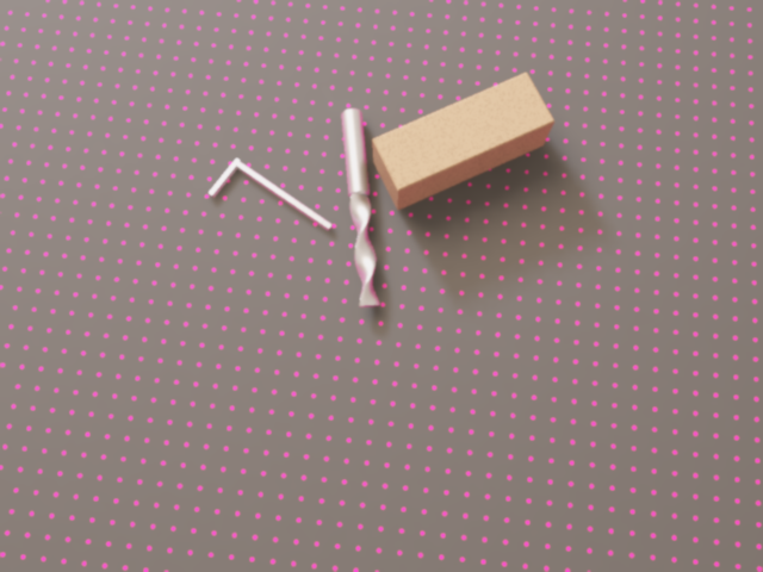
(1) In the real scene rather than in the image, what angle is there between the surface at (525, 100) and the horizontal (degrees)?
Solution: About 0 deg
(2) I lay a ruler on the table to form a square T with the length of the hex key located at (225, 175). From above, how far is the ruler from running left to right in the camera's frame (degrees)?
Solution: About 51 deg
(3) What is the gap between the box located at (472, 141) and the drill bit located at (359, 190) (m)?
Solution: About 0.004m
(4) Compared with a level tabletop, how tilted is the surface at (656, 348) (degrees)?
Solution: About 0 deg
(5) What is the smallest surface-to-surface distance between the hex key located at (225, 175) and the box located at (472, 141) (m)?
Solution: About 0.040m
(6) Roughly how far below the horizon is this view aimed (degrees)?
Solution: About 77 deg
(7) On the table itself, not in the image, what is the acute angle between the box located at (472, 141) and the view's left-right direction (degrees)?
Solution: About 25 deg
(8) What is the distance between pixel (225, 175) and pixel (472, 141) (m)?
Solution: About 0.151m
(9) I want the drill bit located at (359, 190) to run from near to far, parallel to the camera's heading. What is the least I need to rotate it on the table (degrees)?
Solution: About 2 deg
